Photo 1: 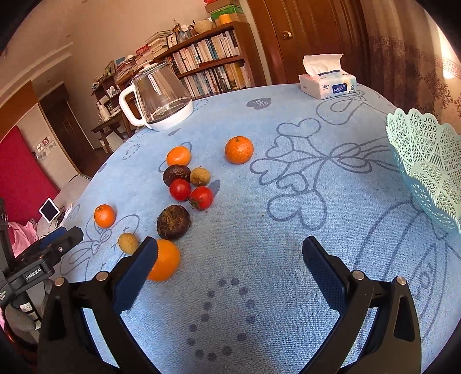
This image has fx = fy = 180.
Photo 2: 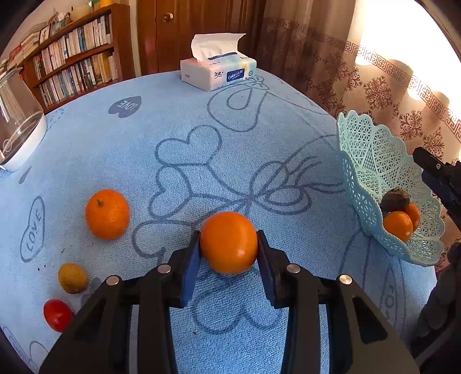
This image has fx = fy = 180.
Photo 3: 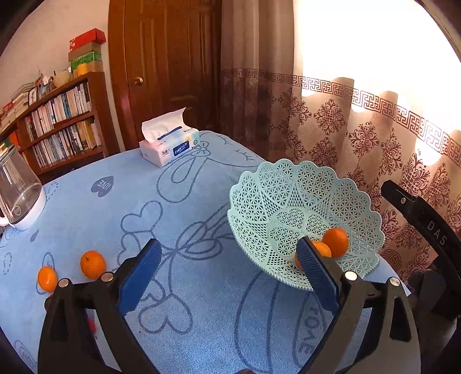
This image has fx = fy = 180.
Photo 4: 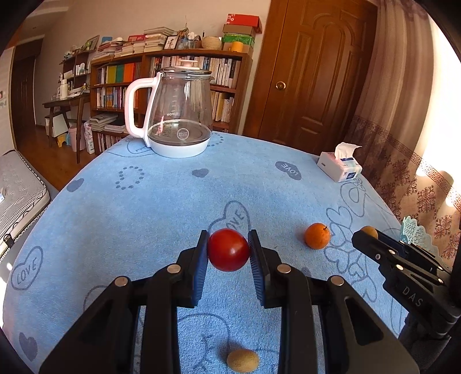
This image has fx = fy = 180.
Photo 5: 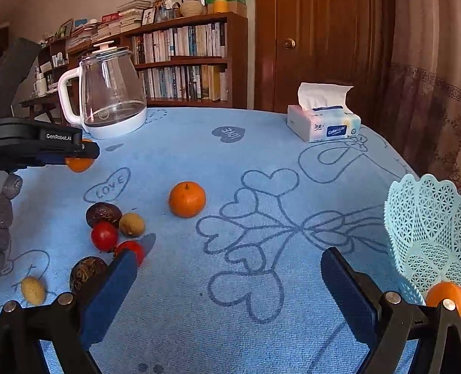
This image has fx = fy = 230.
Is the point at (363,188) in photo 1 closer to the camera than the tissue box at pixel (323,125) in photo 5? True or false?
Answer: true
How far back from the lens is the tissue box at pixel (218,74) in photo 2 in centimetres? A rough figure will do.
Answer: 25
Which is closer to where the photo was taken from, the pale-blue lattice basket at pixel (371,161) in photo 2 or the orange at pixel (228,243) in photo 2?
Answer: orange
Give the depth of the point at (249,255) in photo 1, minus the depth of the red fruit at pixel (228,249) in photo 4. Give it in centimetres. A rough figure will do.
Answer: 5
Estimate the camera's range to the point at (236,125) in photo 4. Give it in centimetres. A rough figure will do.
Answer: 129
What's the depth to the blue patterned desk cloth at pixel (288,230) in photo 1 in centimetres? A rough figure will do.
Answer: 16
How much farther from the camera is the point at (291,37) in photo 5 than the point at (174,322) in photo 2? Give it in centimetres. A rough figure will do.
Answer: 99
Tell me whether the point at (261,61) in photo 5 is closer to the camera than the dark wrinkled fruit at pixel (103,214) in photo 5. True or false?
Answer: false
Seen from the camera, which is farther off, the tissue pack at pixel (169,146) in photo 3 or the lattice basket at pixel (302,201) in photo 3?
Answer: tissue pack
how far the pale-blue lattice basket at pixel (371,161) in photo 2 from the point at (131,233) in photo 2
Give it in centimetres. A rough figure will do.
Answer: 31
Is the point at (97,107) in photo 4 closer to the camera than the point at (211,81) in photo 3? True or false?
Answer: false
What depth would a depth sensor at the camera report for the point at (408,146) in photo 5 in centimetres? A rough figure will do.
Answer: 73
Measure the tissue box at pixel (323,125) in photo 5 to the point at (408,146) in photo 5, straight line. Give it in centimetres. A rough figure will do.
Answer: 68
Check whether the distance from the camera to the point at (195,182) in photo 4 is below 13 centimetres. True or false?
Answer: false
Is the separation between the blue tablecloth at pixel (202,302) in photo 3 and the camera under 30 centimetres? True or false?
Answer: true
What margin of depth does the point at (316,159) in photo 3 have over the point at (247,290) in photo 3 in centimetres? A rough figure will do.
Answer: 51
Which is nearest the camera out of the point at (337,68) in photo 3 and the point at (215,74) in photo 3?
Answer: point at (337,68) in photo 3
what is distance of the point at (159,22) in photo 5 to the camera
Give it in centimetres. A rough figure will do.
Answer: 108
